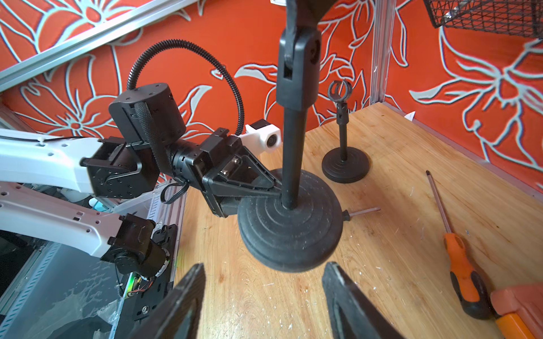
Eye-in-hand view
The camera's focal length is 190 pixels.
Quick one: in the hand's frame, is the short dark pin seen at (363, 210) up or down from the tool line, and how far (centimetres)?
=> Down by 17.7 cm.
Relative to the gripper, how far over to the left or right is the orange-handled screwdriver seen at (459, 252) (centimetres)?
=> Right by 29.8 cm.
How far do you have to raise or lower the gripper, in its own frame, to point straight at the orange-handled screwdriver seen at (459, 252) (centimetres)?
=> Down by 15.7 cm.
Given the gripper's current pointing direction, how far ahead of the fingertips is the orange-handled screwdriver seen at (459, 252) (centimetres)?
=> 14.6 cm.
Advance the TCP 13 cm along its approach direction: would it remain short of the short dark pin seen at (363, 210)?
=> Yes.
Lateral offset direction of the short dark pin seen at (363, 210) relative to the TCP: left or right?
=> Right.
